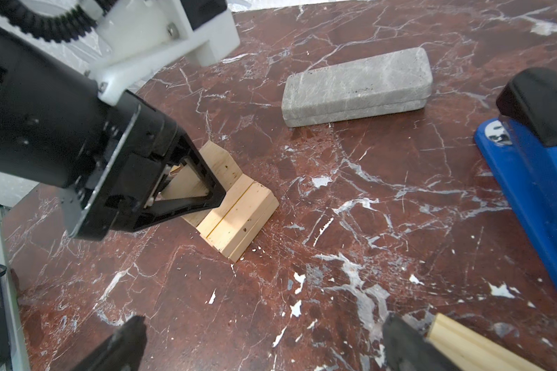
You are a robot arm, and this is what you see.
Q1. Where do I need to move, side to side and up and down, to be pointing at the speckled grey slab? Use mm. Use a full sentence.
A1. Getting the TCP in line with the speckled grey slab takes 112 millimetres to the right and 66 millimetres up.

Q2. how far forward must the claw go to be level with the speckled grey slab
Use mm. Use a full sentence.
A2. In the pointing direction, the distance still to close between the jaws and the speckled grey slab is 228 millimetres.

